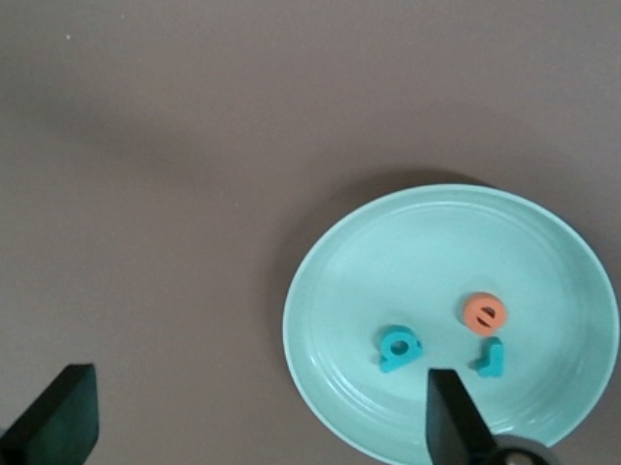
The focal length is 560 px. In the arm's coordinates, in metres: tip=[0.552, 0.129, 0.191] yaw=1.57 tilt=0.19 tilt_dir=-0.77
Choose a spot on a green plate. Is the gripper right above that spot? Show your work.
Green plate: at (417, 261)
Going straight down, the gripper lands at: (325, 193)
Offset right in the picture ≈ 0.058 m
Offset up in the picture ≈ -0.040 m
Picture right, in the arm's axes = (cos(yaw), sin(yaw)) = (cos(1.57), sin(1.57)) = (0.001, 1.000)
Picture up, in the arm's axes = (-sin(yaw), cos(yaw)) = (-1.000, 0.001)
Move = offset right * picture right + offset up * picture up = 0.058 * (0.001, 1.000) + (-0.040) * (-1.000, 0.001) = (0.040, 0.058) m
Target = tip + move = (0.552, 0.129) + (0.040, 0.058) = (0.592, 0.187) m
Length of the move = sqrt(0.040^2 + 0.058^2) = 0.070 m
Lined up (within 0.02 m)? 0.070 >= 0.02, so no
